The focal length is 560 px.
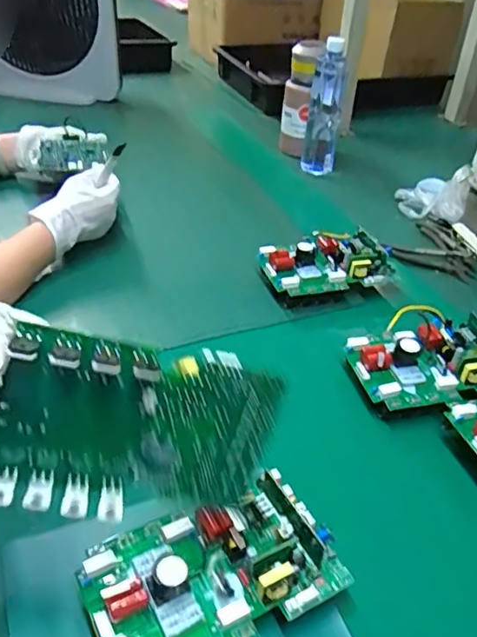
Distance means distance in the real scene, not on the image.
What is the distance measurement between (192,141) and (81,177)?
619 millimetres

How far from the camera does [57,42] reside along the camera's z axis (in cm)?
130.0

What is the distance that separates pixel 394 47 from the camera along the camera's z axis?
1.48 metres

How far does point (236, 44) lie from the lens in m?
1.72

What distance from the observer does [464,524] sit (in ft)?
2.00

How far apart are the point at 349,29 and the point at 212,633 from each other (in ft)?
3.91

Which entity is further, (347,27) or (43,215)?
(347,27)

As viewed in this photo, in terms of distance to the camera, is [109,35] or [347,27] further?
[109,35]

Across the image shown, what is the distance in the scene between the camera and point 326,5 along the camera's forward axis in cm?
161.1

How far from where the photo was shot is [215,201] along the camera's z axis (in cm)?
129.7

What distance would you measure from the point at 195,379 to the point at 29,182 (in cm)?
75.2

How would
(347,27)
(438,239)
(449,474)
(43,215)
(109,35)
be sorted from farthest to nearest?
(109,35), (347,27), (438,239), (43,215), (449,474)

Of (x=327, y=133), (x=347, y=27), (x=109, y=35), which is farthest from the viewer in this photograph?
(x=109, y=35)

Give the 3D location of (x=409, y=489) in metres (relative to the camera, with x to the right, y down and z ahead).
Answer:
(0.206, 0.206, 0.661)

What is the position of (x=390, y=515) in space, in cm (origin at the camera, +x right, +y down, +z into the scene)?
(18.1, 23.5, 65.4)

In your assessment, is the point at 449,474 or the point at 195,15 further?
the point at 195,15

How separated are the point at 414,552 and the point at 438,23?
1.35 metres

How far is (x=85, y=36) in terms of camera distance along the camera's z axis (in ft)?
4.20

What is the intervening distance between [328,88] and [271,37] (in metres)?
0.77

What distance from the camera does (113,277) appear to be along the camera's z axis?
32.04 inches

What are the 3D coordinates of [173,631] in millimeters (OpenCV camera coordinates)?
(-44, 209, 367)

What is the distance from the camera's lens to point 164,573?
372mm

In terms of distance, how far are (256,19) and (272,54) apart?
104 mm
